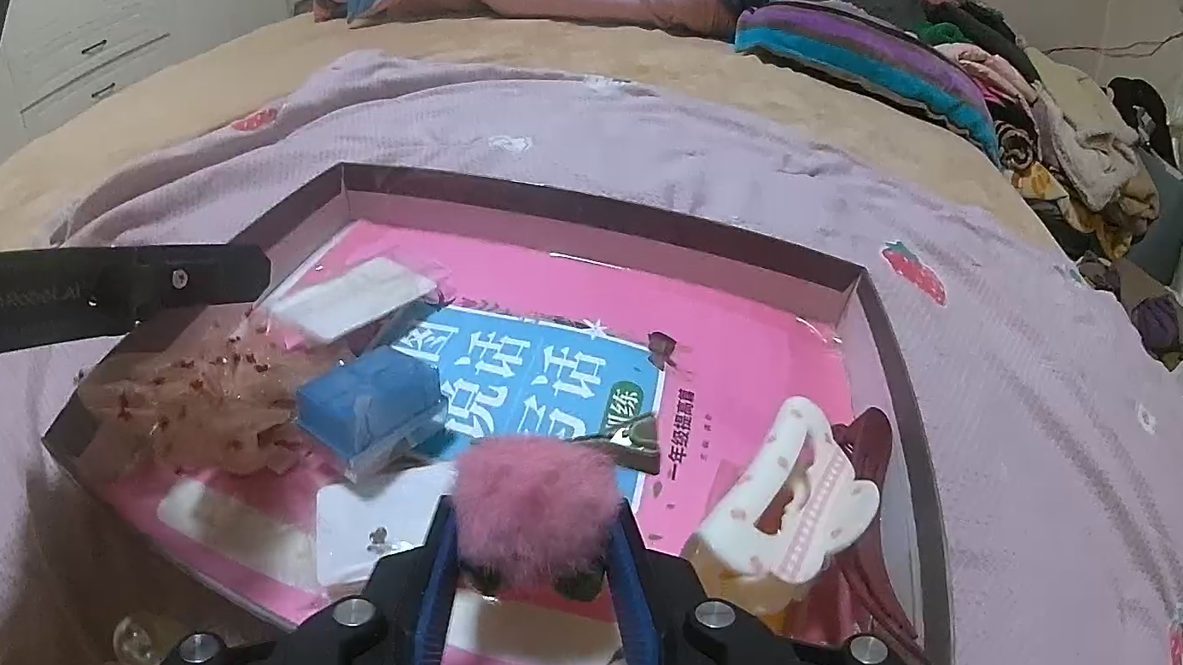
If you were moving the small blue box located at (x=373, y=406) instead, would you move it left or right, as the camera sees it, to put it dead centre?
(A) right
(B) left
A
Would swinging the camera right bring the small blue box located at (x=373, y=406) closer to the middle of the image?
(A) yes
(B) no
B
